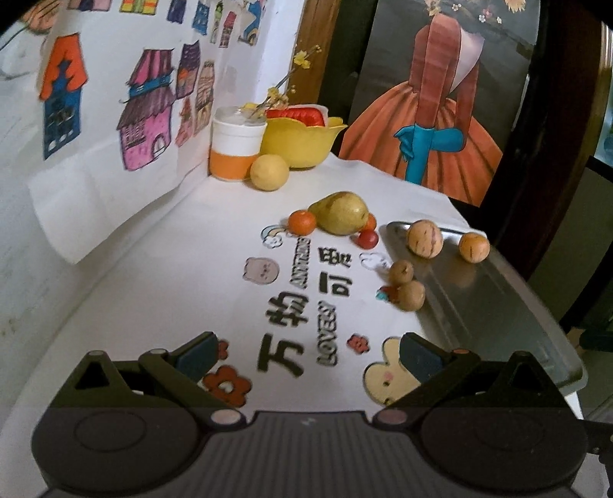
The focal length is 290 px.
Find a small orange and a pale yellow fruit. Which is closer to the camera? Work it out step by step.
Small orange: pixel (301, 222), depth ≈ 31.7 cm
Pale yellow fruit: pixel (269, 172), depth ≈ 38.8 cm
Compare the depths: 31.7 < 38.8
Answer: small orange
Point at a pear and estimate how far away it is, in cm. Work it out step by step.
Location: (341, 213)
Opposite edges: (319, 226), (364, 202)
Size in the image = sqrt((364 - 319)^2 + (226 - 202)^2) = 51 px
True size ≈ 6.1 cm
Distance = focal length * true size / size in the image = 290 * 6.1 / 51 = 34.7 cm
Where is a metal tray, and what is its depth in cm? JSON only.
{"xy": [482, 308], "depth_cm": 28.3}
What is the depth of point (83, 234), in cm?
15.3
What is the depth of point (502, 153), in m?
0.82
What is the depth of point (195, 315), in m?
0.20
